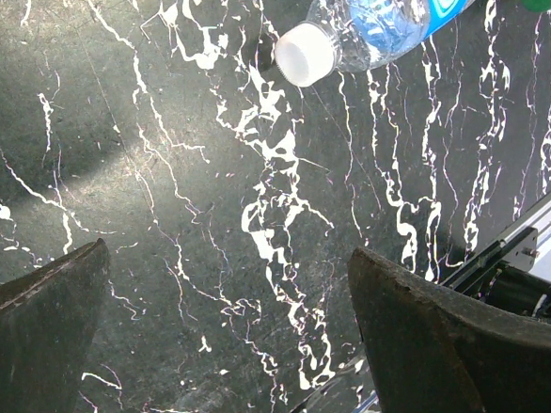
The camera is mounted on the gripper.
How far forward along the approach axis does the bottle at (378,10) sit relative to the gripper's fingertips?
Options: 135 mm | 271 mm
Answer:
135 mm
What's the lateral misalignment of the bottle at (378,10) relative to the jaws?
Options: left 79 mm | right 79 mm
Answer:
right 79 mm
